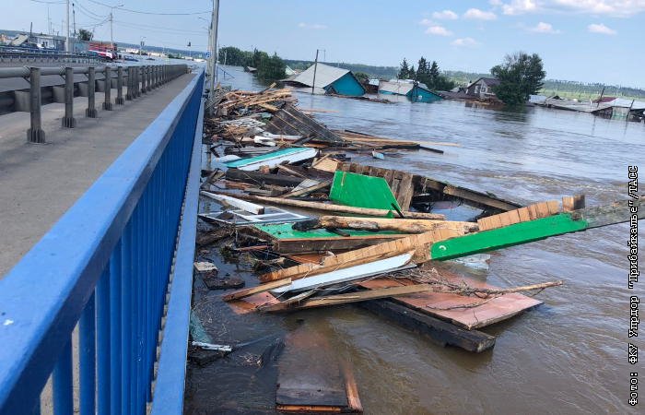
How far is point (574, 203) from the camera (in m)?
6.090
